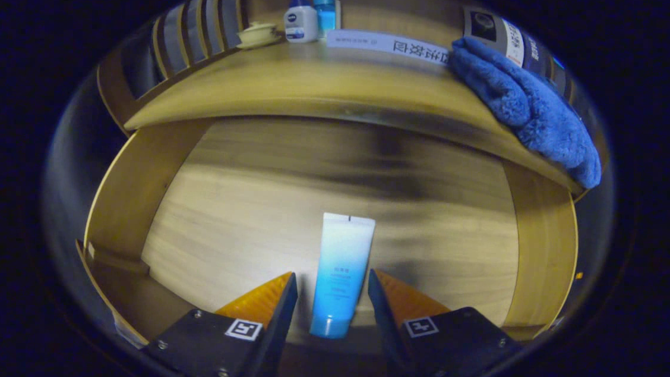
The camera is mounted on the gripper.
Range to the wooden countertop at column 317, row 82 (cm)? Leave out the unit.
10.4

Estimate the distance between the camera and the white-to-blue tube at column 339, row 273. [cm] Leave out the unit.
14.6

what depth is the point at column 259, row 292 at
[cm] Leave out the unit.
10.1

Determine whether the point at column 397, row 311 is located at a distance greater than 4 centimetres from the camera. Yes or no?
yes

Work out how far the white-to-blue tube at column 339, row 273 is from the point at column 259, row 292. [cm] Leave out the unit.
7.0

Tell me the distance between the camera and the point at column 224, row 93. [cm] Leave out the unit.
10.9

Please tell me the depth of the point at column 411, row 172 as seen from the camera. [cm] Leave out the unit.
21.9

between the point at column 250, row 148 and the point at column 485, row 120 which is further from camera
point at column 250, row 148

